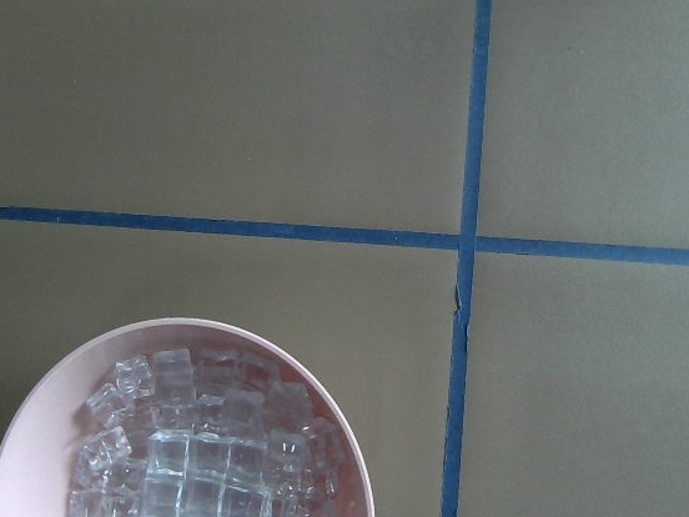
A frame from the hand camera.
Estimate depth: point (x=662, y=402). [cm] 36.2 centimeters
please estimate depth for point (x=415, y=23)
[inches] 16.0 inches
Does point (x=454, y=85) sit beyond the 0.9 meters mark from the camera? No
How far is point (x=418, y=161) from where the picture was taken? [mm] 394 millimeters
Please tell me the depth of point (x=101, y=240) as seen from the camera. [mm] 408 millimeters
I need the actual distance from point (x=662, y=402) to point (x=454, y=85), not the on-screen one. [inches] 9.6 inches
